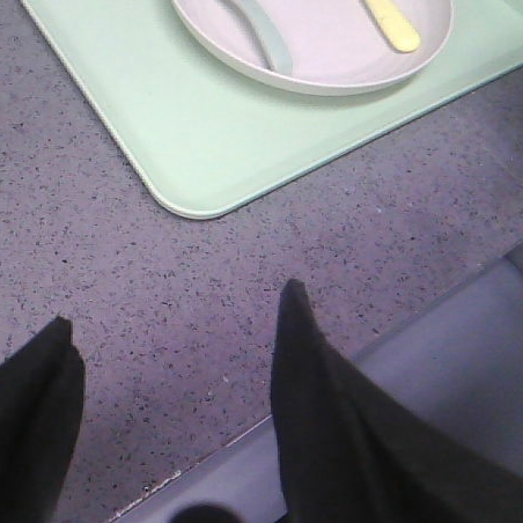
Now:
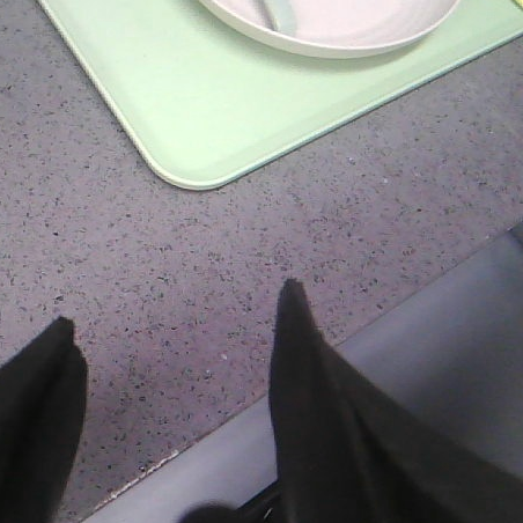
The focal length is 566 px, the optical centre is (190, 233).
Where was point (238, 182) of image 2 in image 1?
[238, 211]
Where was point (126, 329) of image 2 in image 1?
[131, 352]
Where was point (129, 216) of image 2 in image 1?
[133, 244]
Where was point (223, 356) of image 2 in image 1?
[225, 379]
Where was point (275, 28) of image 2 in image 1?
[273, 68]
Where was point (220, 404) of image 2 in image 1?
[222, 425]
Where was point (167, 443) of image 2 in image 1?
[170, 464]
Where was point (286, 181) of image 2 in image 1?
[284, 210]
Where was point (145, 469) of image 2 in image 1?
[149, 488]
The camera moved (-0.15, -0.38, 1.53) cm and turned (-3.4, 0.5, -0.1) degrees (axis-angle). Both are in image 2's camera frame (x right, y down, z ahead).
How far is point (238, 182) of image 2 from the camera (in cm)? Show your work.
Match in image 1: (238, 211)
Lens distortion: small
With the camera's turn undone = (238, 211) rotated by (3.4, -0.5, 0.1) degrees = (233, 177)
Parallax in x = 233 - 238 = -5 px, too small to triangulate
Estimated depth: about 34.3 cm
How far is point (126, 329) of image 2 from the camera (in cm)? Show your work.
Match in image 1: (131, 352)
Lens distortion: small
With the camera's turn undone = (131, 352) rotated by (3.4, -0.5, 0.1) degrees = (126, 317)
Parallax in y = 317 - 329 = -12 px
Pixels from centre = 317 - 233 = 84 px
Depth = (focal length * move down - pixels from centre * move ahead) / parallax = (566 * (-0.38) - 84 * 1.53) / (-12) = (-215.08 - 128.52) / (-12) = -343.6 / (-12) = 28.6 cm
